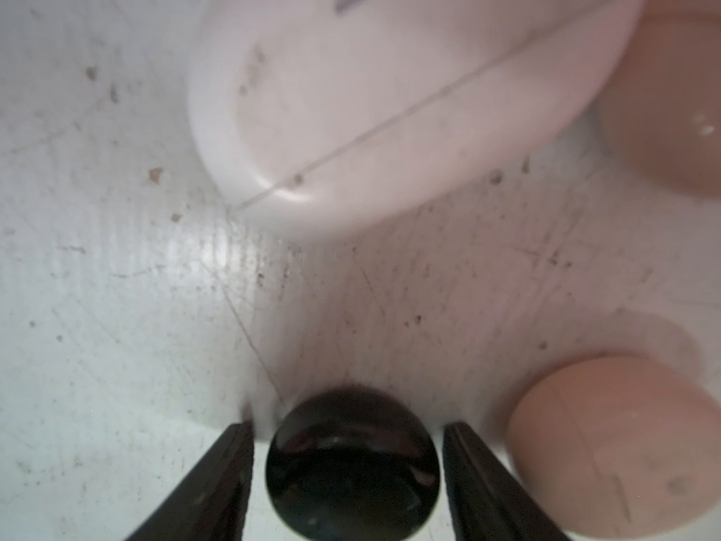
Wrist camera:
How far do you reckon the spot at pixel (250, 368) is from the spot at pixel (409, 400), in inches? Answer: 1.9 in
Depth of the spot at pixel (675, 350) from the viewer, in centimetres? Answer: 8.1 cm
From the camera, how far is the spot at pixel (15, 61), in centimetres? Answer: 6.0 cm
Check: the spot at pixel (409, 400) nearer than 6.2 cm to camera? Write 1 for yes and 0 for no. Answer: 0
